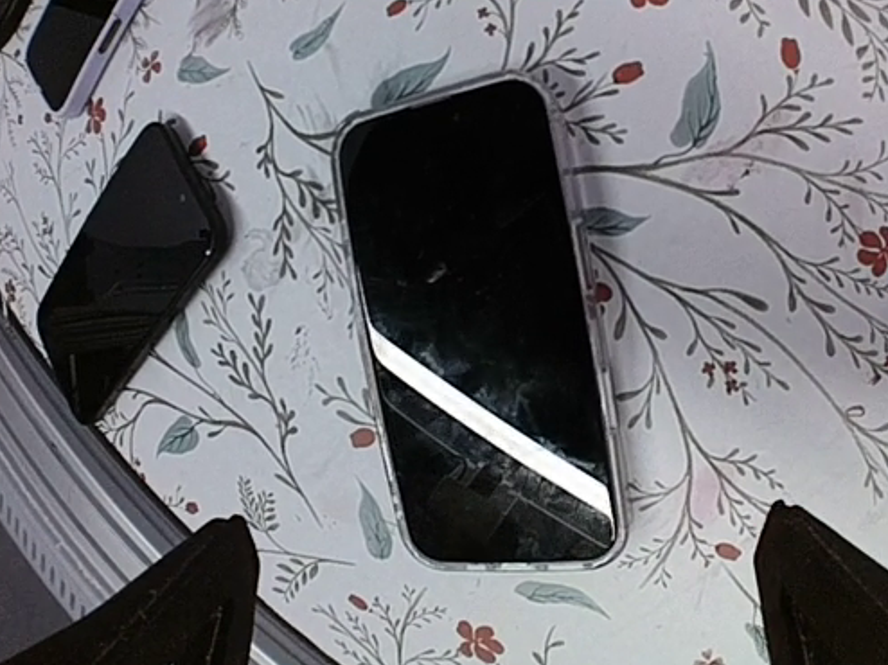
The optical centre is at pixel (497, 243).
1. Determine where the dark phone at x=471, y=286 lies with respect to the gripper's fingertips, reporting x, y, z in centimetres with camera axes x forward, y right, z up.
(8.4, -0.9, 4.0)
